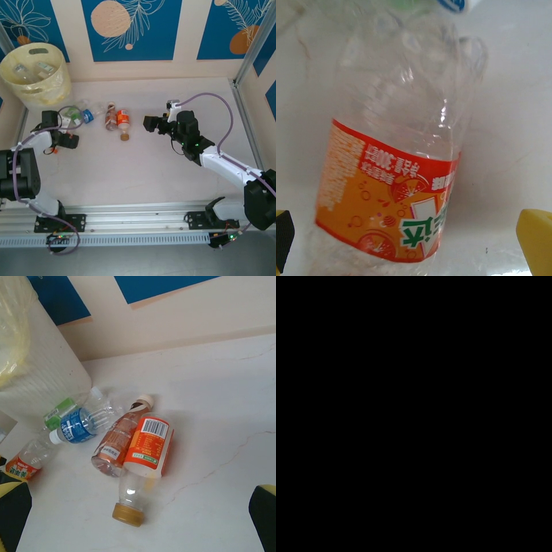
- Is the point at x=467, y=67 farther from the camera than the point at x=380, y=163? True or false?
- True
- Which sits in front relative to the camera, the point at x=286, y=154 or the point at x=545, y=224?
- The point at x=545, y=224
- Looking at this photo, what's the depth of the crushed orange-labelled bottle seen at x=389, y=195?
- 76 mm
